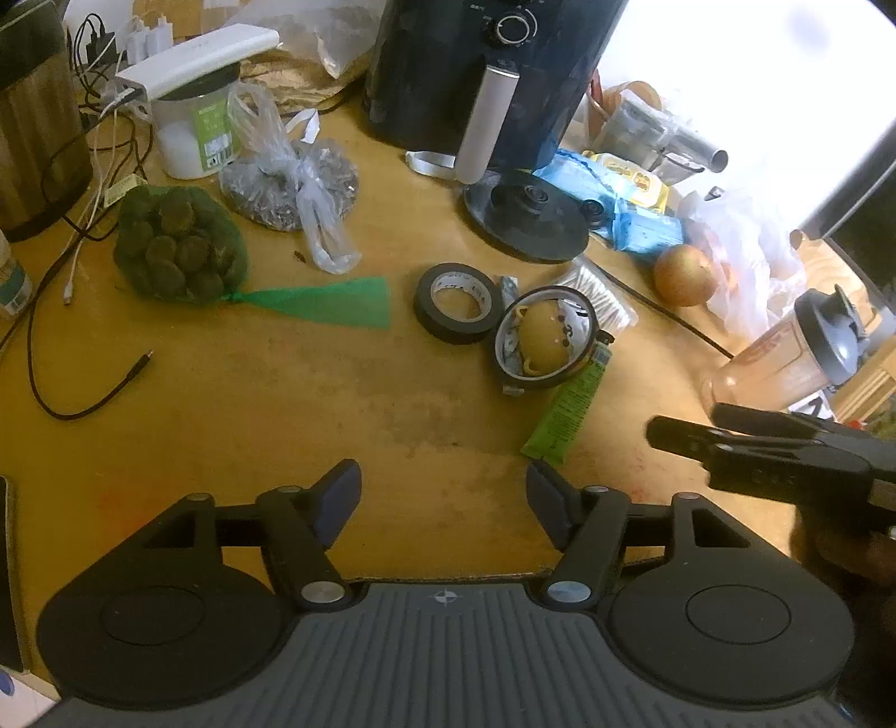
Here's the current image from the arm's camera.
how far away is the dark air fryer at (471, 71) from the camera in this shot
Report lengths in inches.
12.3
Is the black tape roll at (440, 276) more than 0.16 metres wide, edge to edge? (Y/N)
N
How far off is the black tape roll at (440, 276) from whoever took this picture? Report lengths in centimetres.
31.2
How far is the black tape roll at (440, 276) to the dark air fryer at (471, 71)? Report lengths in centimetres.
21.0
